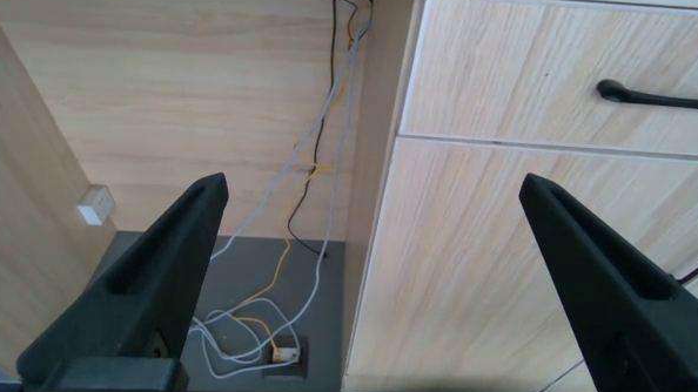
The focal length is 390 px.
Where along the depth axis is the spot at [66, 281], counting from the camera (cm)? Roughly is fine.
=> 107
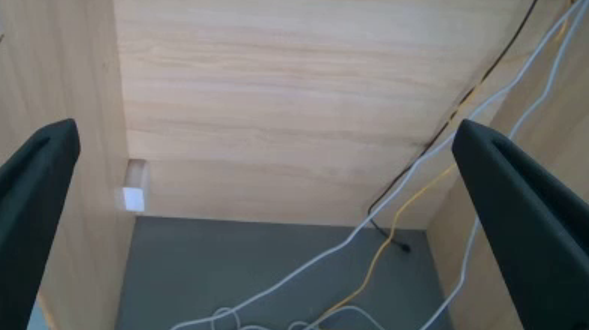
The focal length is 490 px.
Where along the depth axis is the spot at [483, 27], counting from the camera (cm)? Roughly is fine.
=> 92
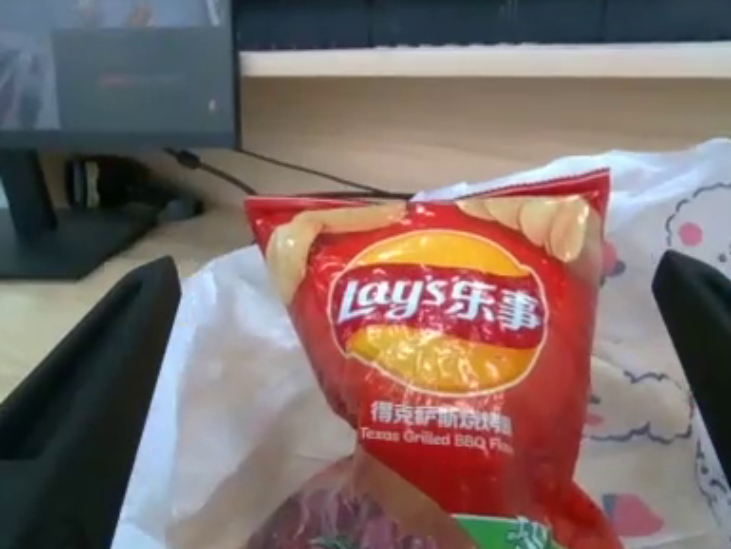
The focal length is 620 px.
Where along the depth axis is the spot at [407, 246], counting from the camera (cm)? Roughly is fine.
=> 25
